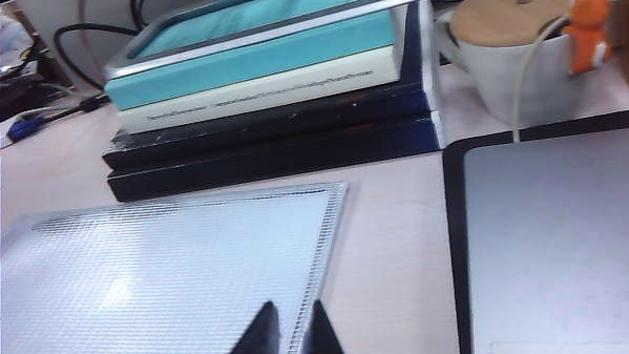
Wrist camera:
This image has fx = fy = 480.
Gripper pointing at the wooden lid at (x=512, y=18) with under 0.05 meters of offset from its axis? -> nope
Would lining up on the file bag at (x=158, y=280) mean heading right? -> nope
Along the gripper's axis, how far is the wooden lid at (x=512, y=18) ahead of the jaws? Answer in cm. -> 24.9 centimeters
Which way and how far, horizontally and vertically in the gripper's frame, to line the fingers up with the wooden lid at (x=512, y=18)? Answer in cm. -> right by 11.8 centimeters / down by 2.7 centimeters
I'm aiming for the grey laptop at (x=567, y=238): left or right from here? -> right
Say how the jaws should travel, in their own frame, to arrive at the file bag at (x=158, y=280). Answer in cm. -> left by 12.1 centimeters / down by 18.3 centimeters / forward by 15.9 centimeters
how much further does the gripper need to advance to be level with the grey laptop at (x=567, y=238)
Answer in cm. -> 10.8 centimeters
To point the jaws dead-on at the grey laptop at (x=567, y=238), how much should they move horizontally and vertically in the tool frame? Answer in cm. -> right by 11.5 centimeters / down by 8.7 centimeters
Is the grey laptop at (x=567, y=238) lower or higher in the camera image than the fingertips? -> higher
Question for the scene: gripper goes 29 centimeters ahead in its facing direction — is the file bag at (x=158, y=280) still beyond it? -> nope
